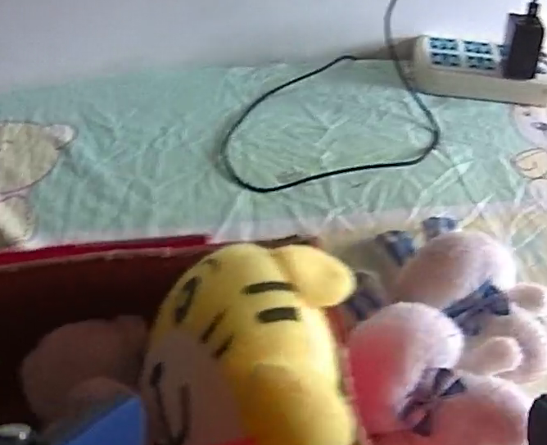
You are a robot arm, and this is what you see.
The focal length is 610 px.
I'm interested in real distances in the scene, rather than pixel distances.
The direct distance between the spot at pixel (447, 370) and the spot at pixel (91, 212) works out to 325 mm.
The direct distance between the spot at pixel (296, 221) and the spot at pixel (440, 4) works out to 351 mm.
The direct distance between the spot at pixel (440, 384) and the spot at pixel (274, 196) works out to 249 mm.
Seen from the camera, the spot at pixel (422, 8) lies at a depth of 664 mm.
Of the spot at pixel (440, 4) and the spot at pixel (447, 370), the camera is closer to the spot at pixel (447, 370).
Along the optical axis, the spot at pixel (274, 196) lies beyond the spot at pixel (440, 384) by 206 mm.
